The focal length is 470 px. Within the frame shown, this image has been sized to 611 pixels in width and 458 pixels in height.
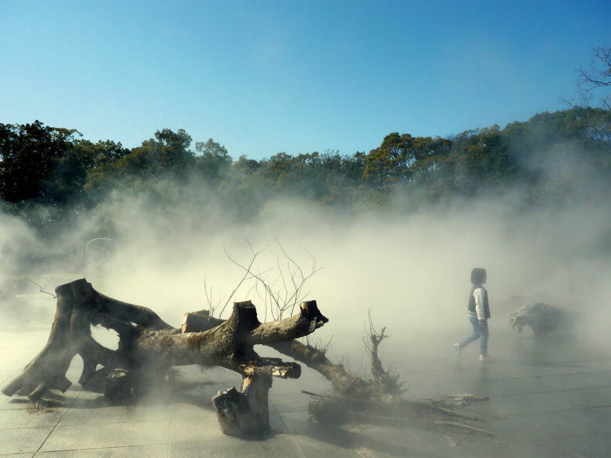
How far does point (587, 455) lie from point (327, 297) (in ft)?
30.3

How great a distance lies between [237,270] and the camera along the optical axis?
15408 millimetres

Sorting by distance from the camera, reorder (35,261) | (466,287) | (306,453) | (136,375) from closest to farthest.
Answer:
(306,453) < (136,375) < (466,287) < (35,261)

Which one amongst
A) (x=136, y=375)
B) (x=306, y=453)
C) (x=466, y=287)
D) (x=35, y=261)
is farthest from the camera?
(x=35, y=261)

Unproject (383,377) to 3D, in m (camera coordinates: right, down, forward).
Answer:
(0.78, 1.49, 4.70)

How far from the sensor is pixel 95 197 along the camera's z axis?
91.6 ft

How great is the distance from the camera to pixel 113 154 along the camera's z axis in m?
33.7

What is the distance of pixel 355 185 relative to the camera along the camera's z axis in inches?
1014

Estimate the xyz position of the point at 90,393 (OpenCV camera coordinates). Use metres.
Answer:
(-2.42, 1.86, 5.27)

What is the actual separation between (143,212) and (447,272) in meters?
12.7

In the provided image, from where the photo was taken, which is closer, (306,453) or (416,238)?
(306,453)

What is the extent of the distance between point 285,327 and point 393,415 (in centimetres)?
153

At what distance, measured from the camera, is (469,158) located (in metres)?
21.2

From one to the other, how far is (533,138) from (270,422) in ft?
59.0

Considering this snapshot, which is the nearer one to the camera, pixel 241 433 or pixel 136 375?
pixel 241 433

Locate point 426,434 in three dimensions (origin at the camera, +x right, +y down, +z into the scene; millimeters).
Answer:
(1087, 1846, 4190)

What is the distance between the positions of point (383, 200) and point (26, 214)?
1694cm

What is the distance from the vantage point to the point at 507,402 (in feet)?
16.5

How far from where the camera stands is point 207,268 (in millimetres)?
16272

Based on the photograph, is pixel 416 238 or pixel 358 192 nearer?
pixel 416 238

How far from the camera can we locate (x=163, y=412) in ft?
15.4

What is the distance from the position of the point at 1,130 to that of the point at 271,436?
36552 mm

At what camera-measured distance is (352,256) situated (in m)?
14.9
